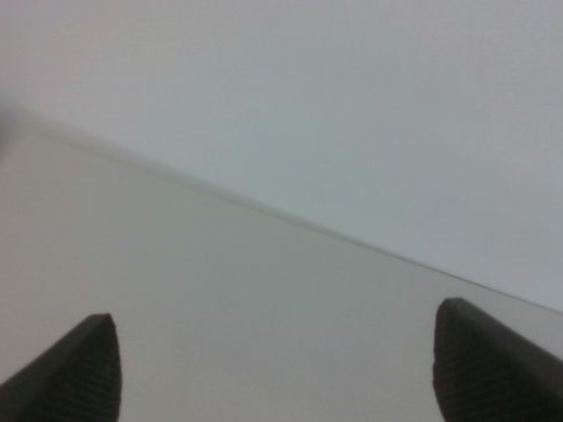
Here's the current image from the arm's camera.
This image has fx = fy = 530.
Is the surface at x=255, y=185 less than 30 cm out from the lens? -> No
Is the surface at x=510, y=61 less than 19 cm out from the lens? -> No
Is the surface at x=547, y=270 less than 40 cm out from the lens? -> No
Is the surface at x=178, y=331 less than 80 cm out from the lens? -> Yes
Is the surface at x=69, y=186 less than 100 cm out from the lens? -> Yes
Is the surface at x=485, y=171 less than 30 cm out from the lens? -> No
